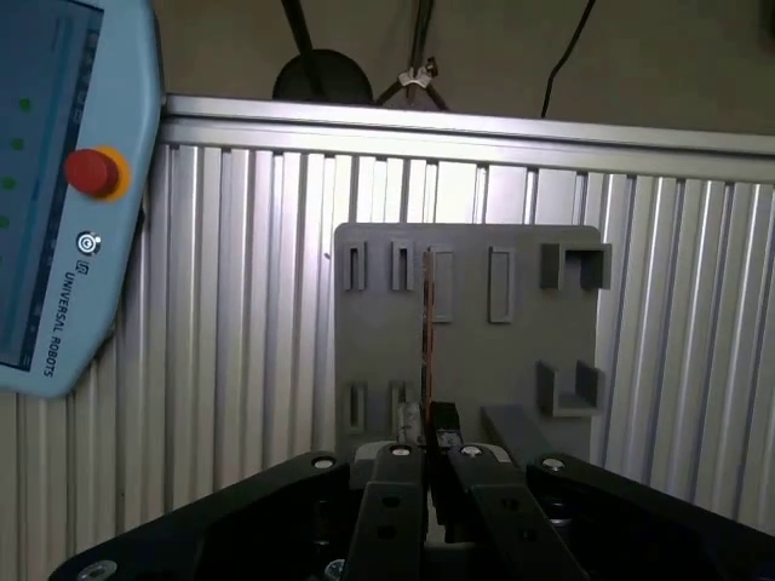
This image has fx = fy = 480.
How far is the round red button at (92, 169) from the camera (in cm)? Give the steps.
Actual size ~ 2.7 cm
Endpoints: (82, 191), (101, 153)
Apparent size = sqrt((101 - 82)**2 + (191 - 153)**2) = 42 px
Depth = focal length * actual size / apparent size = 480 * 2.7 / 42 = 30.9 cm
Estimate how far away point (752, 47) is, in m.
1.158
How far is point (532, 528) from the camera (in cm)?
8.1
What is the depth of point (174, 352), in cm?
37.9
